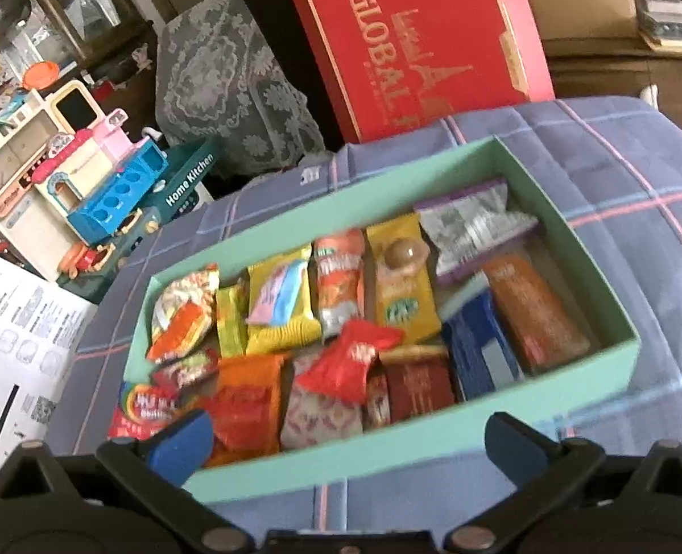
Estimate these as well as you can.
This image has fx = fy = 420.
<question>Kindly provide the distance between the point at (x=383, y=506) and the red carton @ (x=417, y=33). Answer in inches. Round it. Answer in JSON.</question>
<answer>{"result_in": 23}</answer>
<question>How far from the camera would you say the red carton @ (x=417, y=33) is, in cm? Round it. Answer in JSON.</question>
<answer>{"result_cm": 54}</answer>
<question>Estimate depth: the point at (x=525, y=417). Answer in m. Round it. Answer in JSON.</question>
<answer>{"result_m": 0.22}</answer>
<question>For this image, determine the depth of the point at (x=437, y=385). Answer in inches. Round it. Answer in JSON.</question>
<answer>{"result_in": 10}</answer>
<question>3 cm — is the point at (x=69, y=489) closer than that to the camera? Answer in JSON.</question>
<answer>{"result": false}</answer>
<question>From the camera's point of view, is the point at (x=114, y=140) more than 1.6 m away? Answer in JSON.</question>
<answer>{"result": false}</answer>
